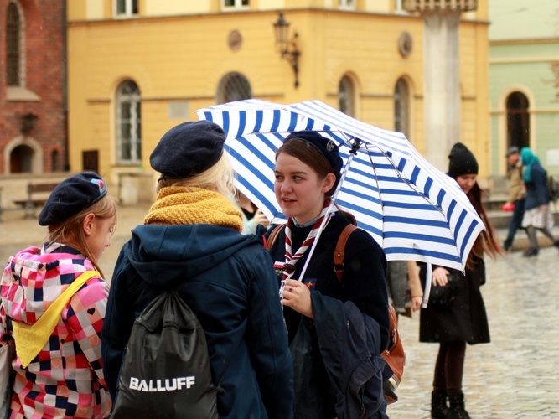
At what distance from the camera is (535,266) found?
57.9 feet

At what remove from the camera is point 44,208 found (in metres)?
4.00

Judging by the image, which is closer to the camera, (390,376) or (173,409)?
(173,409)

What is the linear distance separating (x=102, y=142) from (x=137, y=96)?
68.3 inches

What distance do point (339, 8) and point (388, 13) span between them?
5.93 feet

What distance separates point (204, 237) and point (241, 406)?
1.64 ft

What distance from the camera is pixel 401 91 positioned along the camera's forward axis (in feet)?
116

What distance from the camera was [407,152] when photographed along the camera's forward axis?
14.9ft

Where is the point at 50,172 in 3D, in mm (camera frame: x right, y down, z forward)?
(-6754, -1101, 35428)

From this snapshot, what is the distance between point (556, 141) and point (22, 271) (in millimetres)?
43633

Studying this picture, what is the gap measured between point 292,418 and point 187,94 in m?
31.2

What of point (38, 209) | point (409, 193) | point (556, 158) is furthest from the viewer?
point (556, 158)

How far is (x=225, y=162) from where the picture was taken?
3.66 metres

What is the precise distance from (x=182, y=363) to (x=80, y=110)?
3335 cm

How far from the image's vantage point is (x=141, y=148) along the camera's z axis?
35451 mm

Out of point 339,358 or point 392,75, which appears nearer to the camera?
point 339,358

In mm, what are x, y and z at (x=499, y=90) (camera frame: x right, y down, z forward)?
(8712, -4720, 47379)

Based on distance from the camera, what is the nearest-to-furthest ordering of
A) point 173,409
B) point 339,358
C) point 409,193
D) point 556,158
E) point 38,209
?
point 173,409, point 339,358, point 409,193, point 38,209, point 556,158

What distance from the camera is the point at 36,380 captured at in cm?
396

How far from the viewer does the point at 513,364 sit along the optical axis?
31.8 feet

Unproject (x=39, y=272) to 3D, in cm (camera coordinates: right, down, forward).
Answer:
(-78, 21, 392)

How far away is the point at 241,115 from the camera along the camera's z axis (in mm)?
5211

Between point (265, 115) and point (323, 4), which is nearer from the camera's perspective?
point (265, 115)
